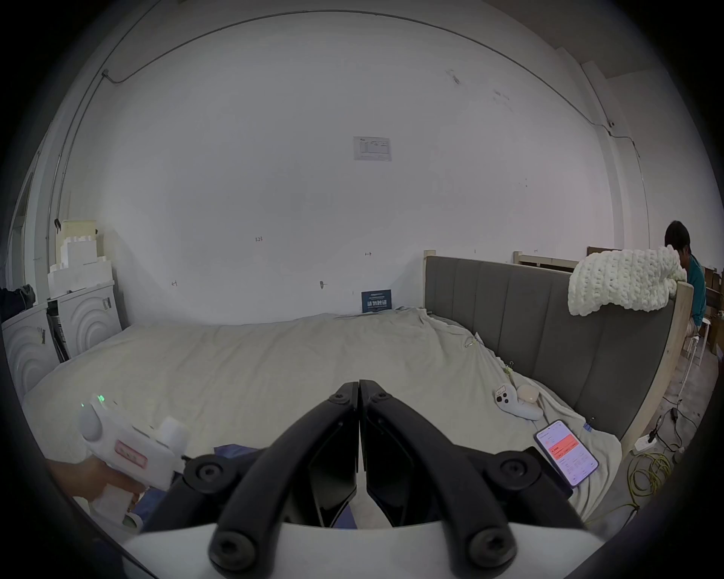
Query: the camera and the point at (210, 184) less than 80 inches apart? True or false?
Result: True
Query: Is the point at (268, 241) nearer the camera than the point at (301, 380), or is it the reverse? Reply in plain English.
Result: The point at (301, 380).
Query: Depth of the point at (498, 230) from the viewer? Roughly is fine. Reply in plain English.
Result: It's roughly 52 inches from the lens.
